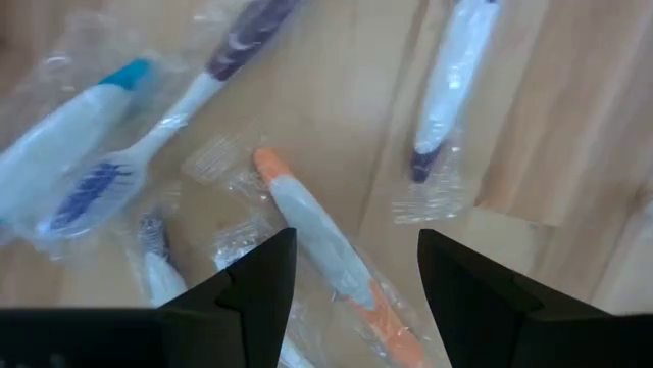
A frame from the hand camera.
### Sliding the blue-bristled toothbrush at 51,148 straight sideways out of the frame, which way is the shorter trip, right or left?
left

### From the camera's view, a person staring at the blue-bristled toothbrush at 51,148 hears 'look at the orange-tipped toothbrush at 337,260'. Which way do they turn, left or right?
right

